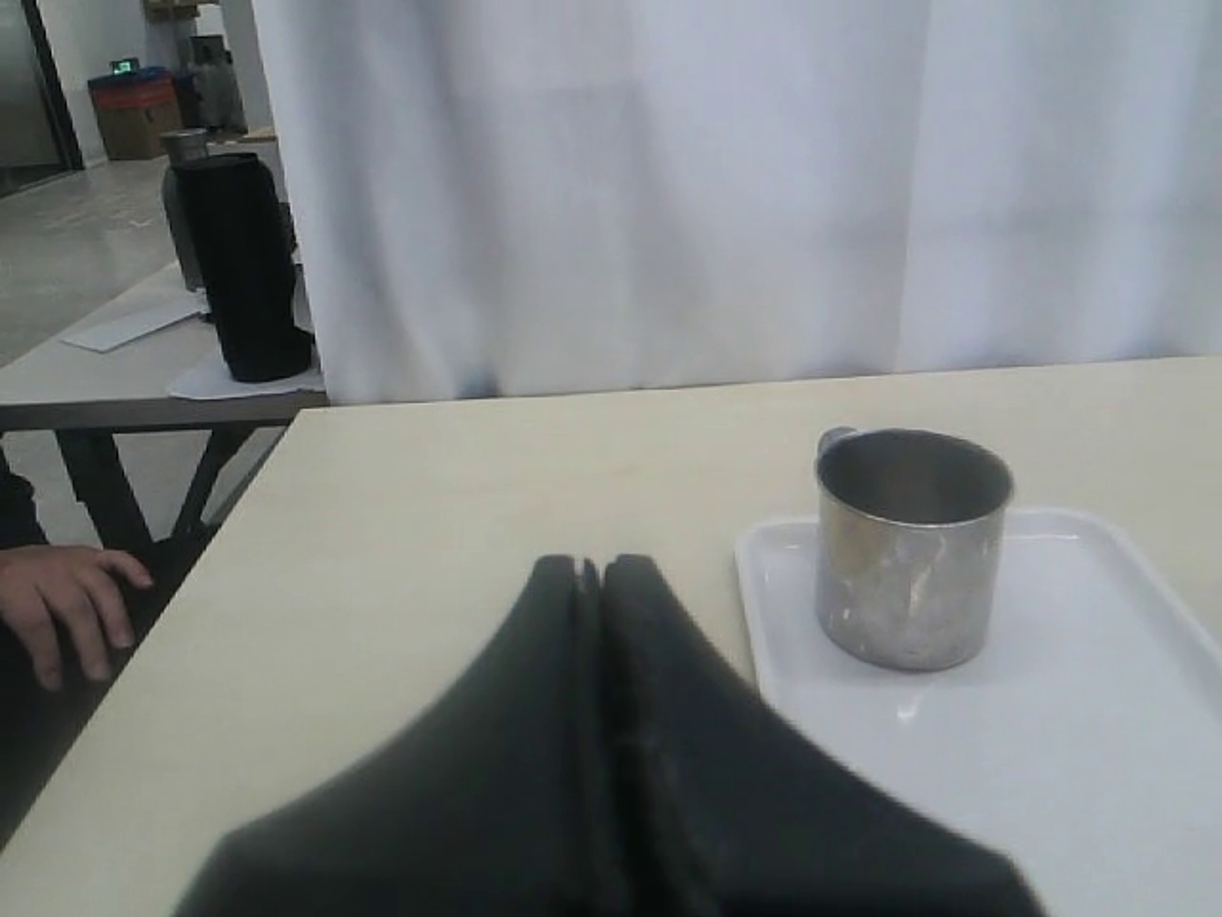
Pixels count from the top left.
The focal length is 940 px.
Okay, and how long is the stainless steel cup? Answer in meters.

0.112

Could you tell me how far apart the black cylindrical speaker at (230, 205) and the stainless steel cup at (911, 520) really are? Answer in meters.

0.592

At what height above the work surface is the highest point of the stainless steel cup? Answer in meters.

0.080

